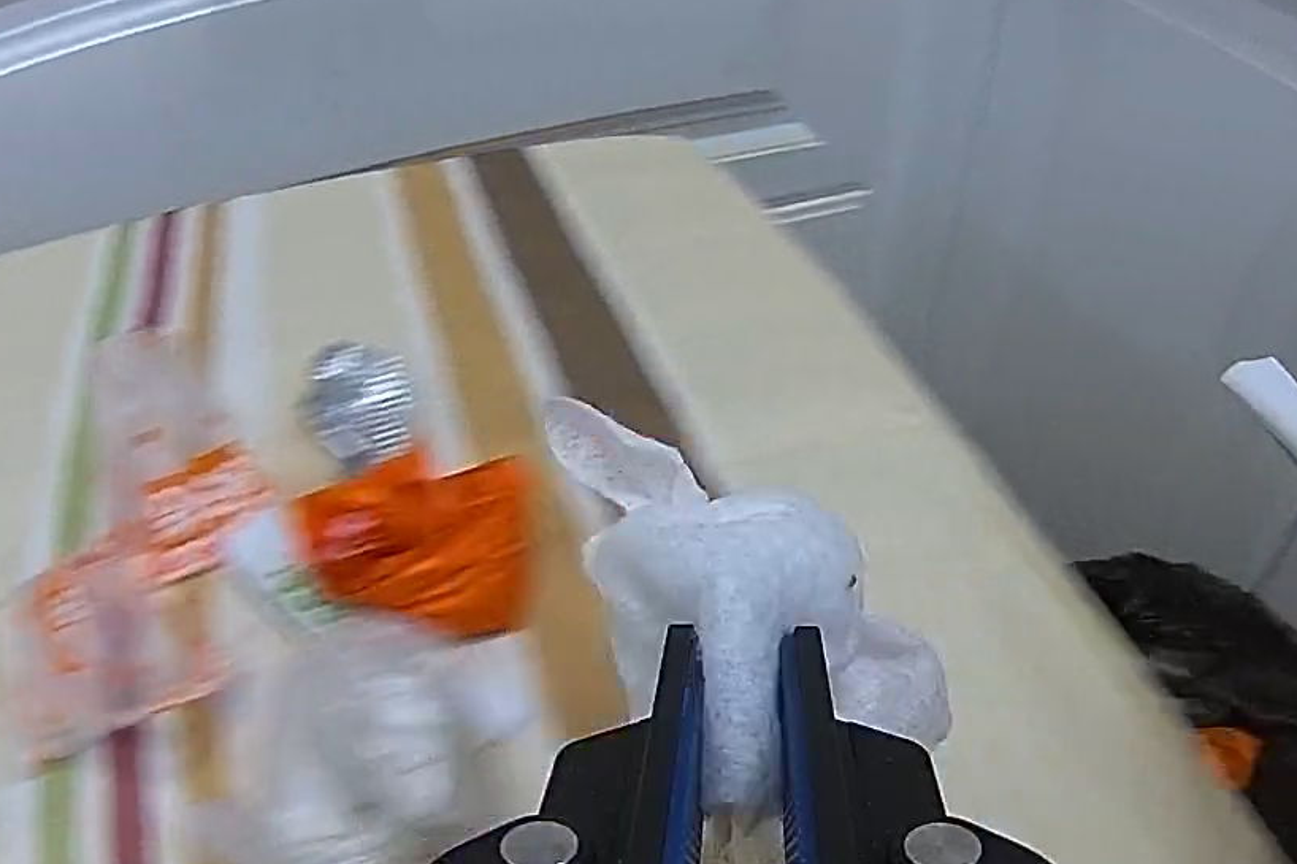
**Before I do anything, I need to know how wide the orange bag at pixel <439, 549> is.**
Roughly 3.7 cm

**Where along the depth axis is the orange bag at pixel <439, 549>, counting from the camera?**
Roughly 20.7 cm

